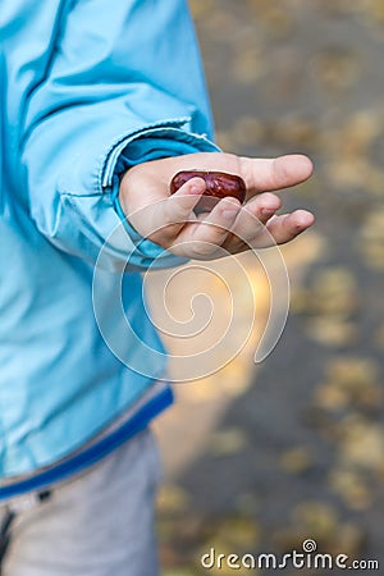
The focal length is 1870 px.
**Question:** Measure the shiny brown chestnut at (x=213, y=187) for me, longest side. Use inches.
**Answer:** Approx. 1.3 inches.

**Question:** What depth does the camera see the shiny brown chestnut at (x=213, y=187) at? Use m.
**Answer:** Approx. 0.809 metres.

